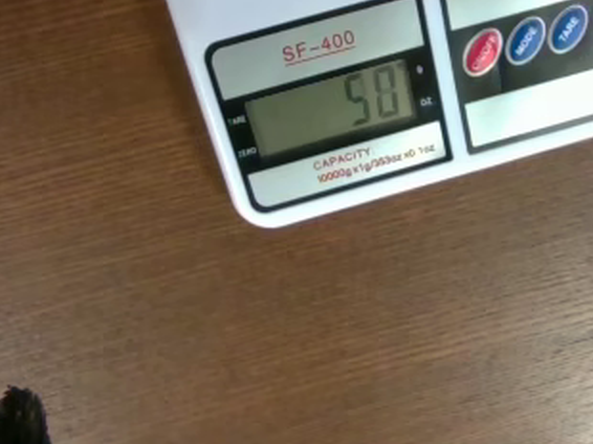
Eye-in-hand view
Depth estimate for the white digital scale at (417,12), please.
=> 0.190 meters.
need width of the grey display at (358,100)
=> 0.017 meters.
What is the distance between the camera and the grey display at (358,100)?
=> 0.196 meters.
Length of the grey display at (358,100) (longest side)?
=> 0.051 meters.
